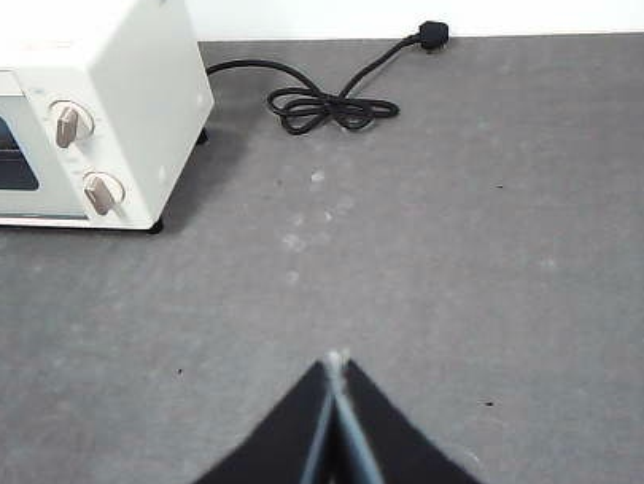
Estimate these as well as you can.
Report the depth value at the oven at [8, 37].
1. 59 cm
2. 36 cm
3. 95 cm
1.
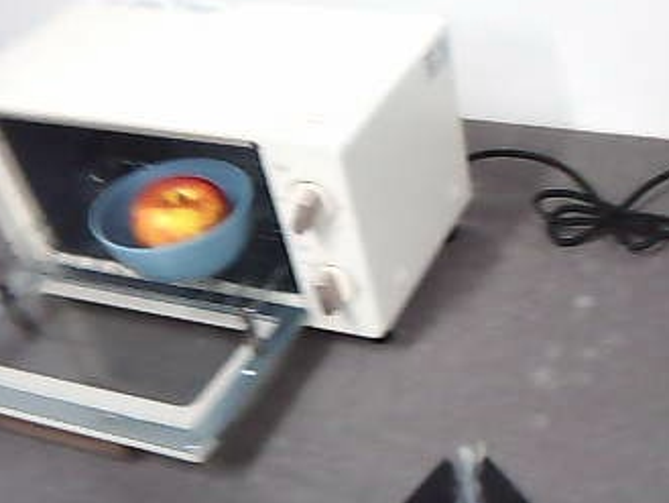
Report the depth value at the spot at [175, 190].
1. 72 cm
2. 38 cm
1.
